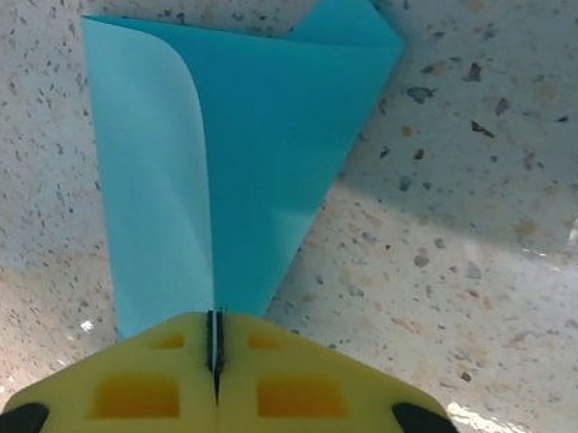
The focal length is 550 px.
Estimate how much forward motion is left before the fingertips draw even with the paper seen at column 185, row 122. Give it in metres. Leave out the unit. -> 0.041
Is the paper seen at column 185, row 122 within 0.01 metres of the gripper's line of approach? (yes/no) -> No.
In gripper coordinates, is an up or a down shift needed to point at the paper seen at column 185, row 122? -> up
